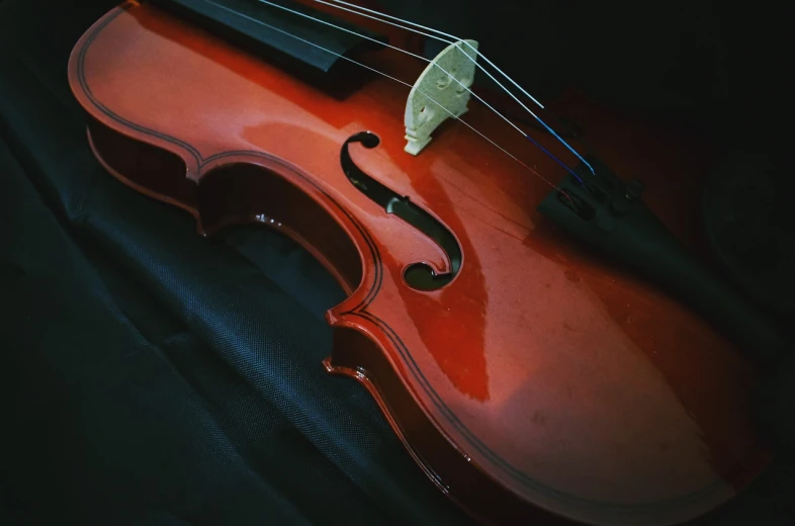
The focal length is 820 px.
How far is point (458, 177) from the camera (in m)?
0.266
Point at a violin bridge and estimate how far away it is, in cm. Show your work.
Pixel: (439, 93)
Edge pixels: (406, 150), (470, 40)
Apparent size = sqrt((470 - 406)**2 + (150 - 40)**2) = 127 px
Real size ~ 4.2 cm
Distance = focal length * real size / apparent size = 820 * 4.2 / 127 = 27.1 cm
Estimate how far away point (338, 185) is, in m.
0.266
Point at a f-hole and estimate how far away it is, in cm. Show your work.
Pixel: (407, 214)
Edge pixels: (348, 138), (449, 281)
Apparent size = sqrt((449 - 348)**2 + (281 - 138)**2) = 175 px
Real size ~ 5.5 cm
Distance = focal length * real size / apparent size = 820 * 5.5 / 175 = 25.8 cm
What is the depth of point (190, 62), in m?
0.304
